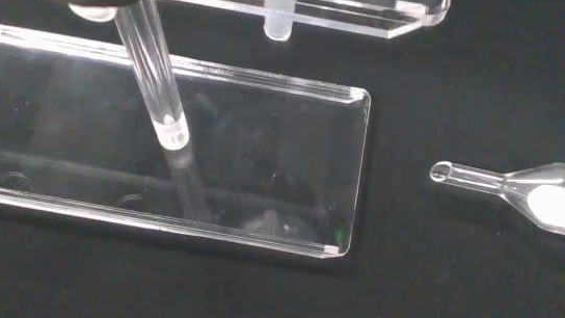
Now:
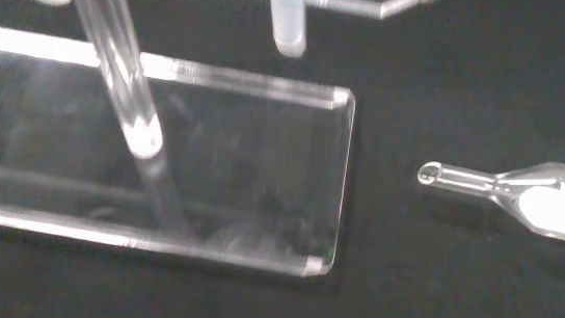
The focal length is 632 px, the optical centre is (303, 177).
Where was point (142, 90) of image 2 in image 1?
[171, 89]
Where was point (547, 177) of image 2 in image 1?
[555, 176]
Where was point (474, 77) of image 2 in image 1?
[487, 77]
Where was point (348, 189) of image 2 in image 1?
[363, 183]
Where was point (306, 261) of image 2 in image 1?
[324, 246]
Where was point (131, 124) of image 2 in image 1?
[161, 119]
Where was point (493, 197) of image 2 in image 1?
[502, 195]
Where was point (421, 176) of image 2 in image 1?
[433, 174]
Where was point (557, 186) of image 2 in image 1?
[563, 185]
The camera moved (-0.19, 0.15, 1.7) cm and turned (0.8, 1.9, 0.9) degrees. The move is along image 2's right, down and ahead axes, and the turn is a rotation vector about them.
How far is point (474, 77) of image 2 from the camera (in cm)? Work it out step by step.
Same point in image 1: (487, 77)
Lens distortion: small
Corrected for the turn = (487, 77) rotated by (-0.8, -1.9, -0.9) degrees = (463, 84)
Shift in x = 463 − 474 = -11 px
Pixels from centre = 463 − 303 = 160 px
Depth = (focal length × move right − pixels from centre × move ahead) ÷ shift = (632 × (-0.19) − 160 × 1.7) ÷ (-11) = (-120.08 − 272) ÷ (-11) = -392.08 ÷ (-11) = 35.6 cm
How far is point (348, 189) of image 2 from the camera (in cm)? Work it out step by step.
Same point in image 1: (363, 183)
Lens distortion: small
Corrected for the turn = (363, 183) rotated by (-0.8, -1.9, -0.9) degrees = (342, 191)
Shift in x = 342 − 348 = -6 px, too small to triangulate
Depth by eye ≈ 31.4 cm
